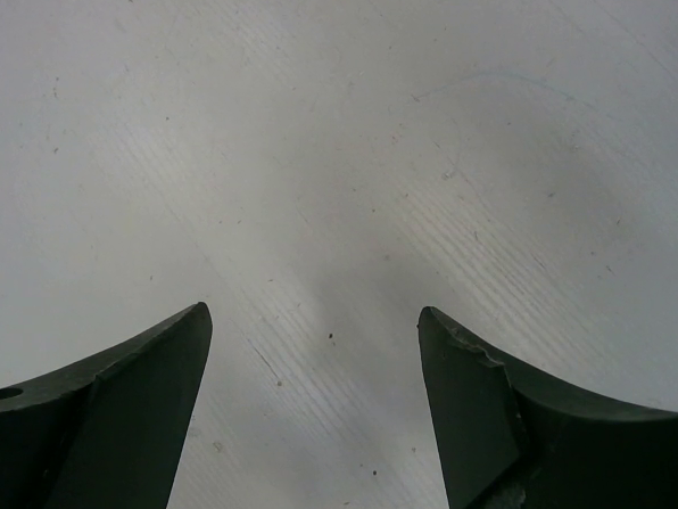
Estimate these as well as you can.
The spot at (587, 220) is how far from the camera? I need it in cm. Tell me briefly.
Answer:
Roughly 20.0 cm from the viewpoint.
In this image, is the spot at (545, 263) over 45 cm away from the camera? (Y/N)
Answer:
N
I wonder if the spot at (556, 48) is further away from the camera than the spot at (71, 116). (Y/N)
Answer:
N
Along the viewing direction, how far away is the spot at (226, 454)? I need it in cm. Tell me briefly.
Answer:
Roughly 22.7 cm.
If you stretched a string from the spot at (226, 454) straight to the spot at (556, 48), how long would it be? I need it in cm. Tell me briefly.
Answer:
My estimate is 25.4 cm.
